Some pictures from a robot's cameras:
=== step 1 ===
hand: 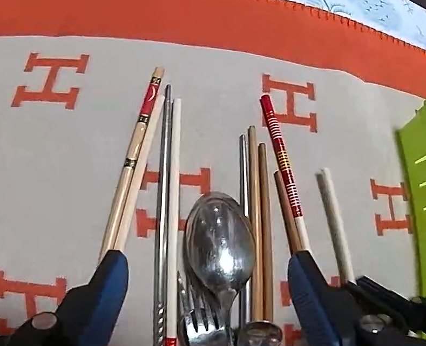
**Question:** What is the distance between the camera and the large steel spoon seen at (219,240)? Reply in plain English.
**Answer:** The distance from the camera to the large steel spoon seen at (219,240) comes out to 0.191 m.

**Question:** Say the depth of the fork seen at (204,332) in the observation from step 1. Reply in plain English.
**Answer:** The fork seen at (204,332) in the observation from step 1 sits 0.167 m from the camera.

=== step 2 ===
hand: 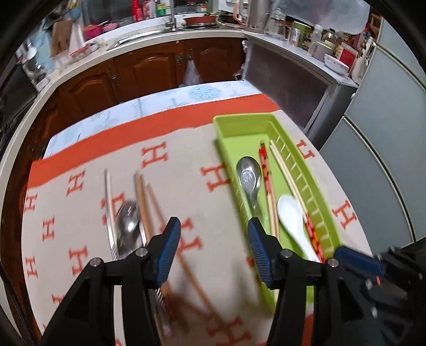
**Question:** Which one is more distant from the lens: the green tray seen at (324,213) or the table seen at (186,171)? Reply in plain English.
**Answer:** Depth comparison of the green tray seen at (324,213) and the table seen at (186,171): the farther is the table.

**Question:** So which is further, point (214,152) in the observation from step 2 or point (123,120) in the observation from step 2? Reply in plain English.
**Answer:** Comparing point (123,120) in the observation from step 2 and point (214,152) in the observation from step 2, the more distant object is point (123,120) in the observation from step 2.

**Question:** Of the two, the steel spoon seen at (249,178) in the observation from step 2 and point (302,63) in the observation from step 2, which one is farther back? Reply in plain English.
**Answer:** Between the steel spoon seen at (249,178) in the observation from step 2 and point (302,63) in the observation from step 2, the greater distance from the camera belongs to point (302,63) in the observation from step 2.

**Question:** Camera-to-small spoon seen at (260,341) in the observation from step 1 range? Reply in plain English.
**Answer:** The distance between the lens and the small spoon seen at (260,341) in the observation from step 1 is 0.170 m.

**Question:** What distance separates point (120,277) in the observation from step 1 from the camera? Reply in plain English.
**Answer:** The estimated depth of point (120,277) in the observation from step 1 from the camera is 0.105 m.

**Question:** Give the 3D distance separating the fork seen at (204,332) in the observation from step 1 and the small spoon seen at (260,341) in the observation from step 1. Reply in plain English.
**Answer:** The straight-line distance between the fork seen at (204,332) in the observation from step 1 and the small spoon seen at (260,341) in the observation from step 1 is 0.033 m.

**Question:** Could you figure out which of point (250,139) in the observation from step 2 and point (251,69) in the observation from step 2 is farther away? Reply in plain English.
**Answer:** Of point (250,139) in the observation from step 2 and point (251,69) in the observation from step 2, the more distant from the viewpoint is point (251,69) in the observation from step 2.

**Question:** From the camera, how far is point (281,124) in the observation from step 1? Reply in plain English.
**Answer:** Measured from the camera, point (281,124) in the observation from step 1 is 0.238 m away.

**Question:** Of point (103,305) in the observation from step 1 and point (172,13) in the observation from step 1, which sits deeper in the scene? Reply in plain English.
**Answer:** Of point (103,305) in the observation from step 1 and point (172,13) in the observation from step 1, the more remote from the camera is point (172,13) in the observation from step 1.

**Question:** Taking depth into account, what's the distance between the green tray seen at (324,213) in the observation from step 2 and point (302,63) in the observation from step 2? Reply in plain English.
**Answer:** Taking depth into account, the green tray seen at (324,213) in the observation from step 2 and point (302,63) in the observation from step 2 are 0.633 m apart.

